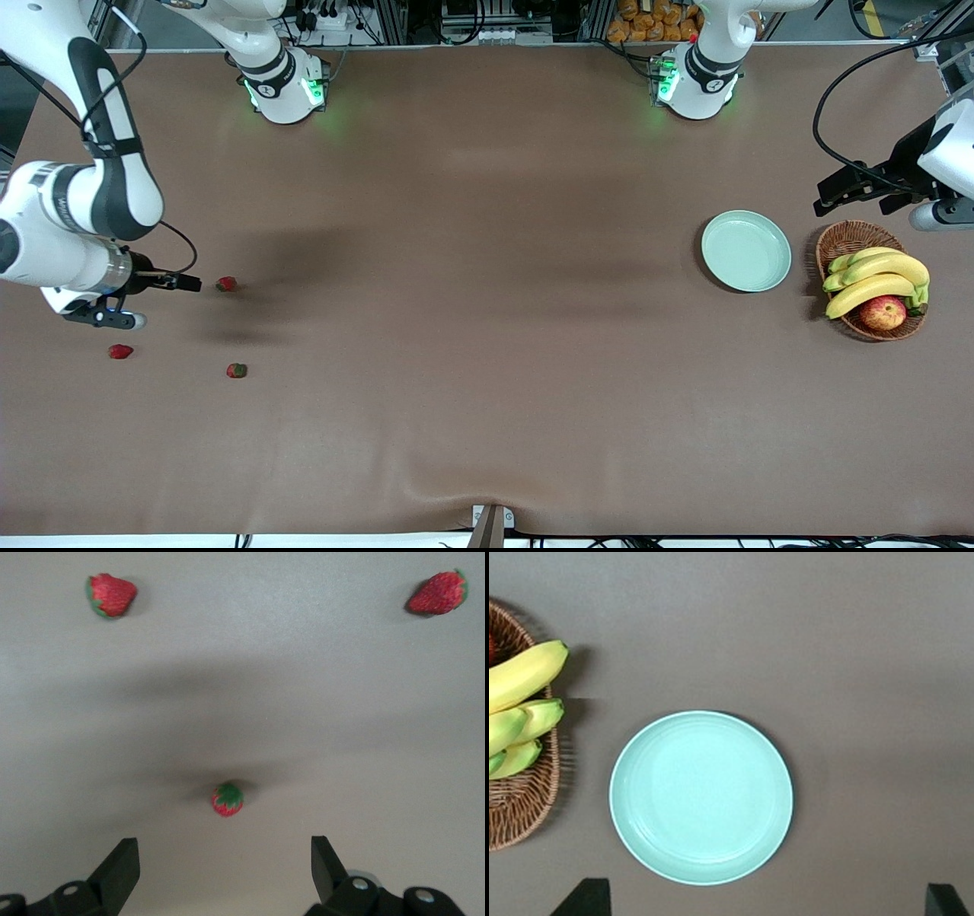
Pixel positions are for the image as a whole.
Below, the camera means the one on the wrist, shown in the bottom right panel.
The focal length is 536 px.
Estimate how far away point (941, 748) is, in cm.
60.4
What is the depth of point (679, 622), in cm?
57.2
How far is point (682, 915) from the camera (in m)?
0.632
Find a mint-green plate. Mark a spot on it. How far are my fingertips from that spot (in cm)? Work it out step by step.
Where the fingertips would meet: pixel (769, 913), depth ≈ 16.4 cm
Mint-green plate: pixel (703, 796), depth ≈ 60.0 cm
Ahead = object depth - fingertip depth = 60.0 - 16.4 = 43.6 cm
Right of the fingertips ≈ -10.2 cm
Down from the fingertips ≈ 3.4 cm
Distance = sqrt(ahead^2 + right^2 + down^2) = sqrt(43.6^2 + (-10.2)^2 + 3.4^2) = 44.9 cm
